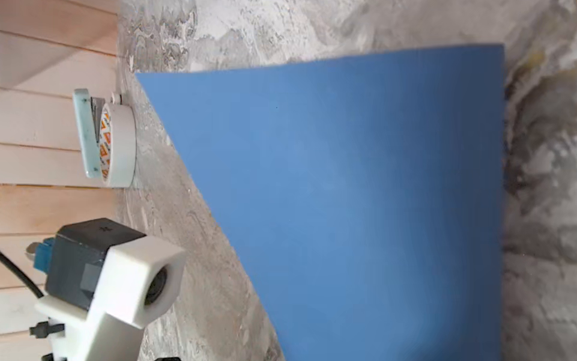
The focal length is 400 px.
Estimate how far point (11, 214) lies from point (22, 322) in the physical scene.
Around 14.7 cm.
Could you estimate how far point (255, 308) is from the camera?
Around 23.7 cm.
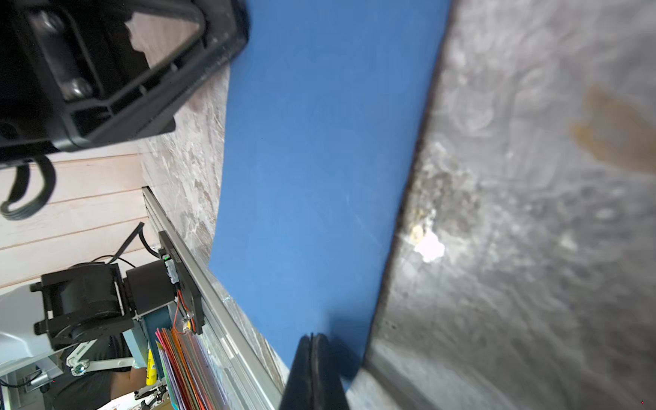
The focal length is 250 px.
Estimate how far point (179, 380) lies from point (369, 206) in the physical scene.
Around 61.7 cm.
Could you estimate how far point (83, 95) is from the camera?
Around 8.9 cm.
